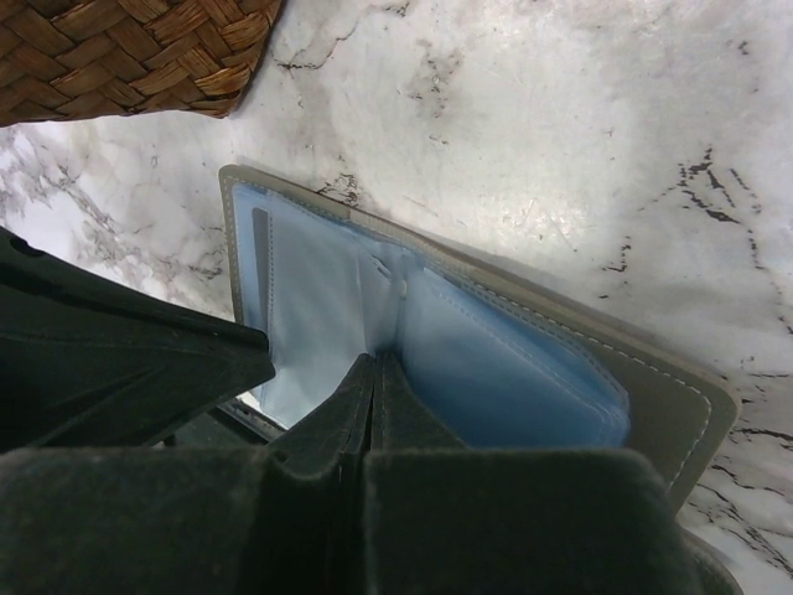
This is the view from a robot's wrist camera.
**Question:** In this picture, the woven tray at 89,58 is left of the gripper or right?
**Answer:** left

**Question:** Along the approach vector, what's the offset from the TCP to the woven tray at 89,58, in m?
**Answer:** ~0.027 m

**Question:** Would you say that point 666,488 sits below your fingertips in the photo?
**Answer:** yes

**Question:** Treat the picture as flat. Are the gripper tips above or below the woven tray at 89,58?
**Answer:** below

